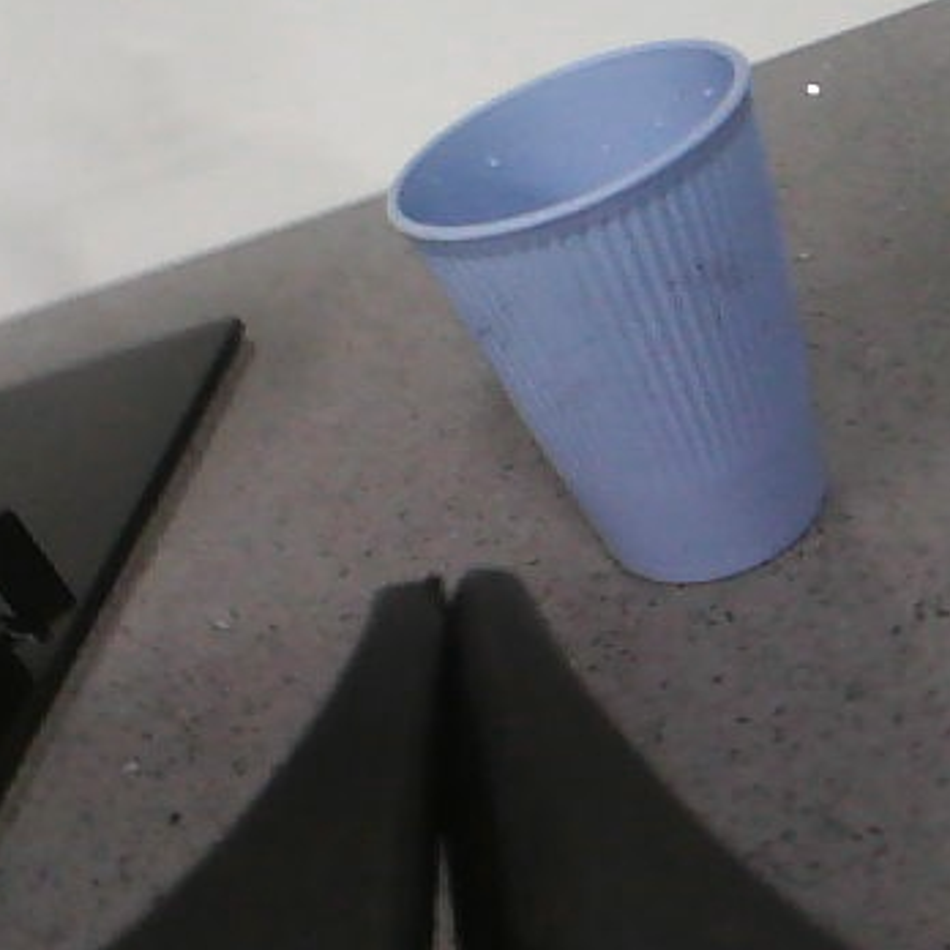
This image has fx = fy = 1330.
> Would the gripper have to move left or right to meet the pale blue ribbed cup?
right
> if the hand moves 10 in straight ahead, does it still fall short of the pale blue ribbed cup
no
